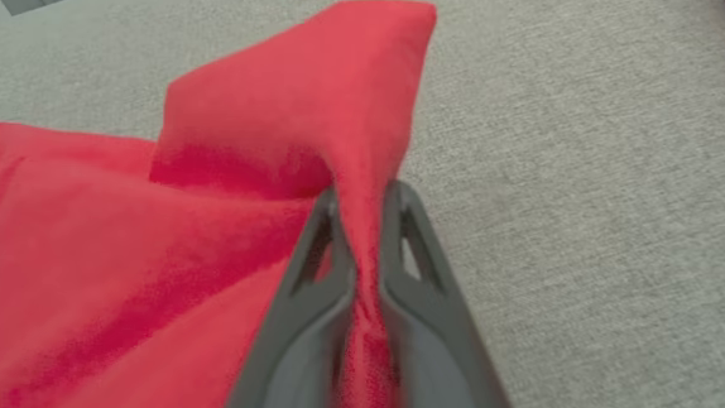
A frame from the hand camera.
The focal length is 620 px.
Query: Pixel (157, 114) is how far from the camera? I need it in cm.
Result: 25.4 cm or so.
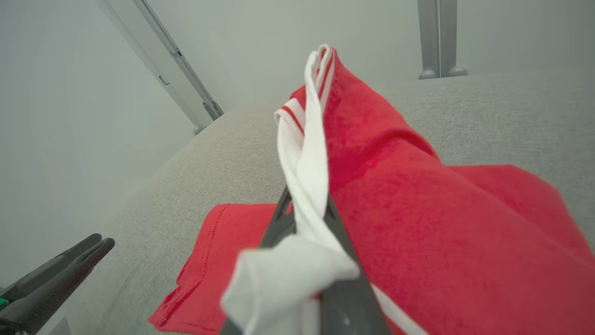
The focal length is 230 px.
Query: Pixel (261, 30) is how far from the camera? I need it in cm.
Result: 72.8 cm or so.
